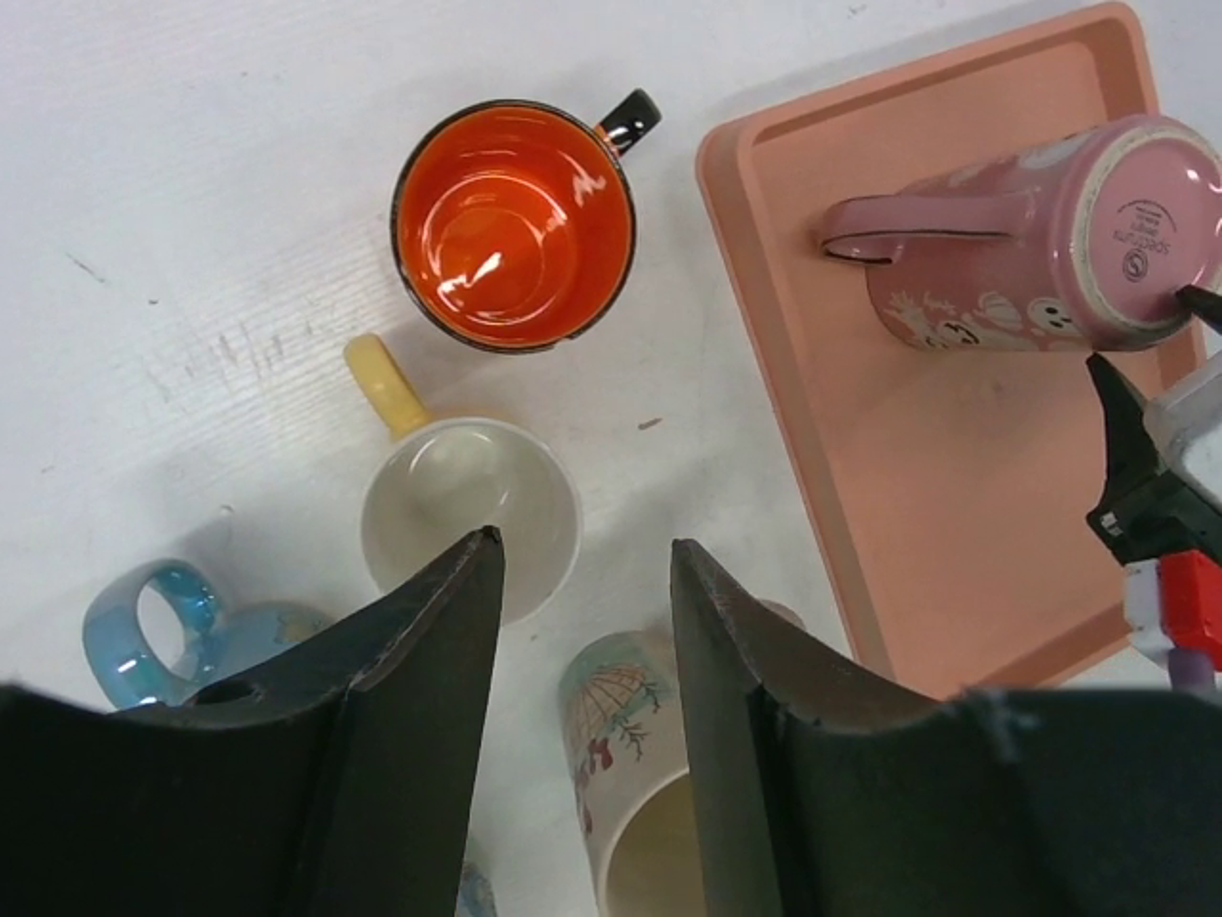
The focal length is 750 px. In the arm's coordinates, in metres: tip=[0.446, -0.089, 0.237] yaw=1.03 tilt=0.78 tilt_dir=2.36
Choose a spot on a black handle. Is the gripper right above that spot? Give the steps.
Black handle: at (634, 115)
Going straight down, the gripper lands at: (499, 443)
Offset right in the image ≈ 0.048 m
Offset up in the image ≈ 0.132 m
Image right, in the arm's axes = (cos(yaw), sin(yaw)) = (cos(1.03), sin(1.03)) = (0.515, 0.857)
Image up, in the arm's axes = (-sin(yaw), cos(yaw)) = (-0.857, 0.515)
Move = offset right × image right + offset up × image up = 0.048 × (0.515, 0.857) + 0.132 × (-0.857, 0.515) = (-0.088, 0.109) m
Goal = tip + move = (0.446, -0.089) + (-0.088, 0.109) = (0.358, 0.020) m
Length of the move = √((-0.088)² + 0.109²) = 0.140 m
Lined up (within 0.02 m)? 0.140 ≥ 0.02, so no
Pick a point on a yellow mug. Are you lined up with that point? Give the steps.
Yellow mug: at (455, 476)
Going straight down, the gripper lands at: (499, 443)
Offset right in the image ≈ -0.021 m
Offset up in the image ≈ -0.015 m
Image right, in the arm's axes = (cos(yaw), sin(yaw)) = (cos(1.03), sin(1.03)) = (0.515, 0.857)
Image up, in the arm's axes = (-sin(yaw), cos(yaw)) = (-0.857, 0.515)
Move = offset right × image right + offset up × image up = -0.021 × (0.515, 0.857) + (-0.015) × (-0.857, 0.515) = (0.002, -0.026) m
Goal = tip + move = (0.446, -0.089) + (0.002, -0.026) = (0.448, -0.115) m
Length of the move = √(0.002² + (-0.026)²) = 0.026 m
Lined up (within 0.02 m)? 0.026 ≥ 0.02, so no
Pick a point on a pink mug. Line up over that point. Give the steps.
Pink mug: at (1058, 247)
Going straight down, the gripper lands at: (499, 443)
Offset right in the image ≈ 0.189 m
Offset up in the image ≈ 0.080 m
Image right, in the arm's axes = (cos(yaw), sin(yaw)) = (cos(1.03), sin(1.03)) = (0.515, 0.857)
Image up, in the arm's axes = (-sin(yaw), cos(yaw)) = (-0.857, 0.515)
Move = offset right × image right + offset up × image up = 0.189 × (0.515, 0.857) + 0.080 × (-0.857, 0.515) = (0.029, 0.203) m
Goal = tip + move = (0.446, -0.089) + (0.029, 0.203) = (0.475, 0.114) m
Length of the move = √(0.029² + 0.203²) = 0.205 m
Lined up to begin with (within 0.02 m)? 0.205 ≥ 0.02, so no
